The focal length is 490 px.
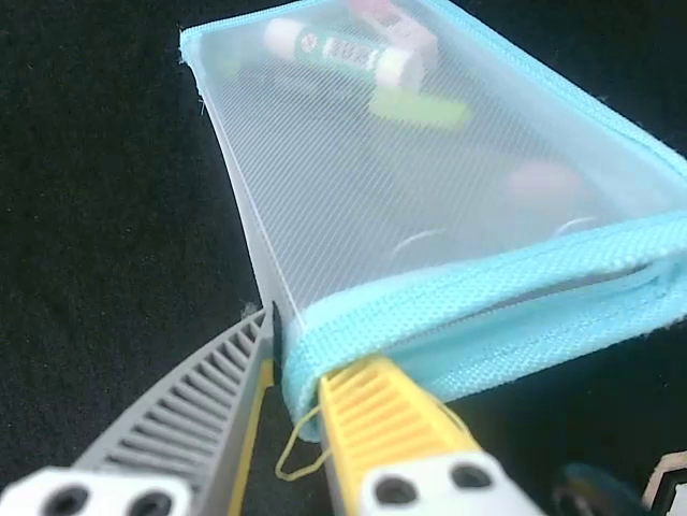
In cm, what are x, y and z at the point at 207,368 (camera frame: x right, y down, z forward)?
(-2.7, 2.5, 10.6)

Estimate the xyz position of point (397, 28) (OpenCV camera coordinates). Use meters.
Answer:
(0.034, -0.115, 0.253)

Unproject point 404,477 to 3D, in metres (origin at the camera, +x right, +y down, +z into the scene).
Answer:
(0.011, 0.035, 0.076)

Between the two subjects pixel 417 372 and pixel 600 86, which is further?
pixel 600 86

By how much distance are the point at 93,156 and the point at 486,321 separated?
0.23 metres

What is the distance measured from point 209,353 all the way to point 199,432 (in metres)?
0.03

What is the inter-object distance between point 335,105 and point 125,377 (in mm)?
181

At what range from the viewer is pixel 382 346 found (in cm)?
11.5

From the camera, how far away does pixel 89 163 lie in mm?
267

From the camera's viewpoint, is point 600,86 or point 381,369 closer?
point 381,369

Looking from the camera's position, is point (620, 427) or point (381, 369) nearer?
point (381, 369)

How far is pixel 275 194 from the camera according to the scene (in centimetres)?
18.9

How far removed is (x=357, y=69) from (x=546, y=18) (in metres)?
0.11

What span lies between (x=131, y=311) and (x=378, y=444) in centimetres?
21.1

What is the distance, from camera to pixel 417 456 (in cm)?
8.5

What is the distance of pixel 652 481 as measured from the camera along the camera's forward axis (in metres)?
0.26

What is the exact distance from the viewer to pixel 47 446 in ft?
0.87

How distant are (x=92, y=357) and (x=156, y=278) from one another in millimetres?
54

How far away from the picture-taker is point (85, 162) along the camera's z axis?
26.7 centimetres

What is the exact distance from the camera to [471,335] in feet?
0.45

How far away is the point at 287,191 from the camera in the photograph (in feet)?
0.62
